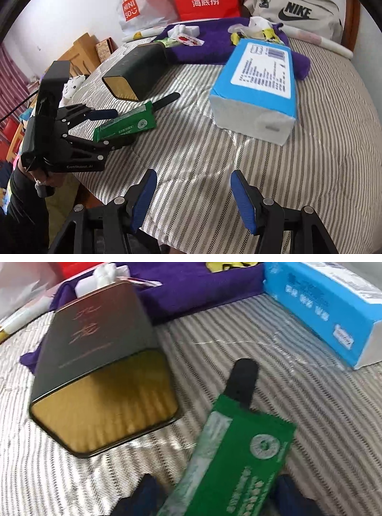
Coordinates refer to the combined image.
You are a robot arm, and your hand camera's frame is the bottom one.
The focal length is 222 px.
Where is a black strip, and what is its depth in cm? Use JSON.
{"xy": [242, 379], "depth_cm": 16.1}
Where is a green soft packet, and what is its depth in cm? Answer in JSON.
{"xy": [220, 491], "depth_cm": 11.3}
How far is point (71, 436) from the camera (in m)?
0.110
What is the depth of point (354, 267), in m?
0.371
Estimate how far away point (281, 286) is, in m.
0.201
